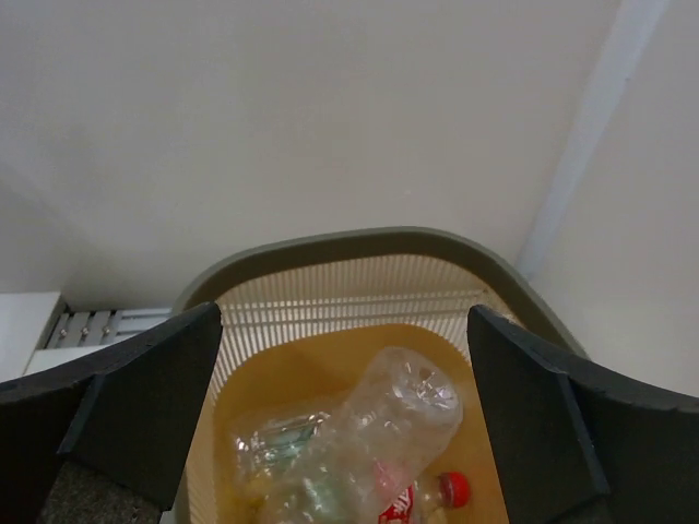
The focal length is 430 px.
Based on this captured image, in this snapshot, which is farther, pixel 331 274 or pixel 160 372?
pixel 331 274

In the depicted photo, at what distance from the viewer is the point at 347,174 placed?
1.880ft

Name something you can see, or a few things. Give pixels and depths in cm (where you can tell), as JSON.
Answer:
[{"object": "red-capped bottle", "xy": [450, 489], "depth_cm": 39.4}, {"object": "clear bottle", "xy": [404, 415]}]

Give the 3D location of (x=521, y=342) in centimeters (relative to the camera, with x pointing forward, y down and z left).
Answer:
(10.5, 2.1, -4.0)

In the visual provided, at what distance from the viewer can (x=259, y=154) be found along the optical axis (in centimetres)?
53.3

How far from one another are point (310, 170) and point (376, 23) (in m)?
0.19

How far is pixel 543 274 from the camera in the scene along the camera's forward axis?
2.351ft

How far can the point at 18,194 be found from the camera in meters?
0.52

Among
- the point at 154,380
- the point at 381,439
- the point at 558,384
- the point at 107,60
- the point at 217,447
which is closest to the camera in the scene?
the point at 558,384

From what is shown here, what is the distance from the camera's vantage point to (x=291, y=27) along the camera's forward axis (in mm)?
442

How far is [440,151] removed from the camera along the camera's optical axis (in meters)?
0.57

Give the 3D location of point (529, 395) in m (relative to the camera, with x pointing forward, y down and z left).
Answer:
(0.095, 0.031, -0.038)

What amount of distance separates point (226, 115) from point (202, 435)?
355mm

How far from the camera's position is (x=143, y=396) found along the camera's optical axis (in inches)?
3.88

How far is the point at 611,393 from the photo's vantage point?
0.07 metres

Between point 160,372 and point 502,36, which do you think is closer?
point 160,372

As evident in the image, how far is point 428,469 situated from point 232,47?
474mm

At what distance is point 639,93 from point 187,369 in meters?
0.58
